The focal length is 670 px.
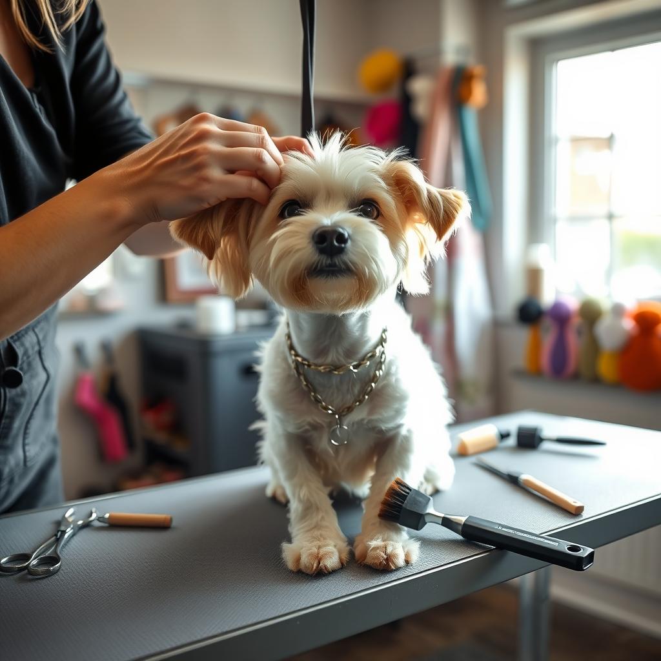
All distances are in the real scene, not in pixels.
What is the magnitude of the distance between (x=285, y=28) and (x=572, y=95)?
121 centimetres

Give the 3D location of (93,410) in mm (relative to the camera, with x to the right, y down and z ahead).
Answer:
(-894, 301, 2520)

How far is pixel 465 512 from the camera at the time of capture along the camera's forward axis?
92 cm

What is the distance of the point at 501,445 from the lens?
1253mm

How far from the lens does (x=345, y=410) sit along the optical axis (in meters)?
0.90

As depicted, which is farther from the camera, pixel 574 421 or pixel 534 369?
pixel 534 369

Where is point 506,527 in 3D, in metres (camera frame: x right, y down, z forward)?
(0.21, 0.24, 0.80)

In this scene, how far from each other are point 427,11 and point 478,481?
90.0 inches

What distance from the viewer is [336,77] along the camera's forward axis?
2982 mm

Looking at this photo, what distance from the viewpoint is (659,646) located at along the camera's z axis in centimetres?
207

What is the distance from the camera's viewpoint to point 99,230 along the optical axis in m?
0.72

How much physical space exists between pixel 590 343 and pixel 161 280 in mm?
1681

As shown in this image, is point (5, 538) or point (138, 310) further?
point (138, 310)

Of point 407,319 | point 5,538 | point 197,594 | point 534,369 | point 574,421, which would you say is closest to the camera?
point 197,594

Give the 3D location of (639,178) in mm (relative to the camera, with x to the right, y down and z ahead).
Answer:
(1121, -552, 2420)

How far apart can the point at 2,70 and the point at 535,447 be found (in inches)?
40.7

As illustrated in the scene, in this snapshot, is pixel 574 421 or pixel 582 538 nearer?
pixel 582 538

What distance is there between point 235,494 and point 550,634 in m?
1.52

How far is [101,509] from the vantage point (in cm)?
101

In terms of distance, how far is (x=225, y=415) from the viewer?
7.63ft

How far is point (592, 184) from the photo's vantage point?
101 inches

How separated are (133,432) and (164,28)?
1.56 m

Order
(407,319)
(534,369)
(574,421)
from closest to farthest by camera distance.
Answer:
(407,319) < (574,421) < (534,369)
